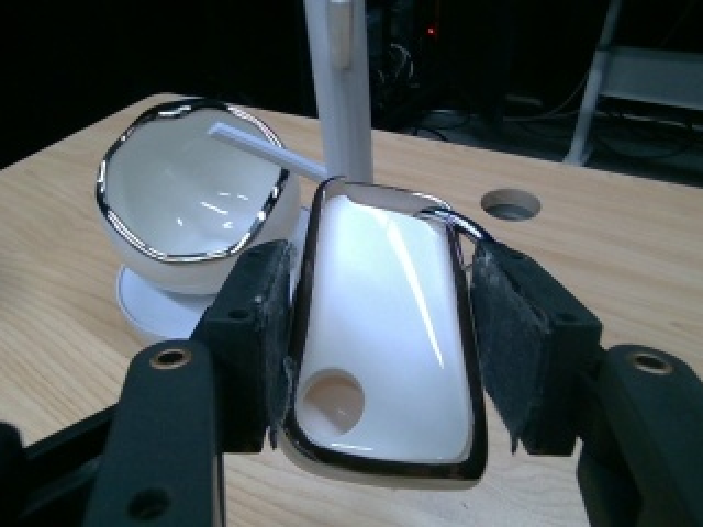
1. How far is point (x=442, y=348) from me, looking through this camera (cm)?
About 8.4 centimeters from the camera.
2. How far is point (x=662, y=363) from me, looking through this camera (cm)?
About 6.7 centimeters from the camera.
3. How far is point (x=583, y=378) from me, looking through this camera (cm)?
About 7.2 centimeters from the camera.
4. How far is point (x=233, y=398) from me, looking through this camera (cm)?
About 7.4 centimeters from the camera.
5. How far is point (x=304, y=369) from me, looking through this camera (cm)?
About 8.1 centimeters from the camera.
